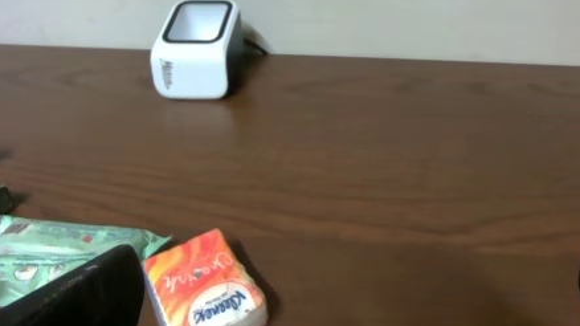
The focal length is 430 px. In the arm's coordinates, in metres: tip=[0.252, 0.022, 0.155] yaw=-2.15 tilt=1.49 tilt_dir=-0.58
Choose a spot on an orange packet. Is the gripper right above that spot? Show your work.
Orange packet: pixel (208, 301)
Where the gripper would land: below the picture
Error right in the picture ≈ -0.083 m
Error up in the picture ≈ 0.094 m
Picture right, in the arm's axes = (cos(yaw), sin(yaw)) = (cos(-2.15), sin(-2.15)) = (-0.547, -0.837)
Picture up, in the arm's axes = (-sin(yaw), cos(yaw)) = (0.837, -0.547)
Move = error right × picture right + error up × picture up = -0.083 × (-0.547, -0.837) + 0.094 × (0.837, -0.547) = (0.124, 0.018) m
Goal = tip + move = (0.252, 0.022) + (0.124, 0.018) = (0.376, 0.040) m
Distance to move = √(0.124² + 0.018²) = 0.125 m
Lined up (within 0.02 m)? 0.125 ≥ 0.02, so no
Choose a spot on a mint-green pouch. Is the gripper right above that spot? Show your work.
Mint-green pouch: pixel (37, 248)
Where the gripper would land: below the picture
Error right in the picture ≈ -0.207 m
Error up in the picture ≈ 0.134 m
Picture right, in the arm's axes = (cos(yaw), sin(yaw)) = (cos(-2.15), sin(-2.15)) = (-0.547, -0.837)
Picture up, in the arm's axes = (-sin(yaw), cos(yaw)) = (0.837, -0.547)
Move = error right × picture right + error up × picture up = -0.207 × (-0.547, -0.837) + 0.134 × (0.837, -0.547) = (0.225, 0.100) m
Goal = tip + move = (0.252, 0.022) + (0.225, 0.100) = (0.477, 0.122) m
Distance to move = √(0.225² + 0.100²) = 0.246 m
Lined up (within 0.02 m)? 0.246 ≥ 0.02, so no
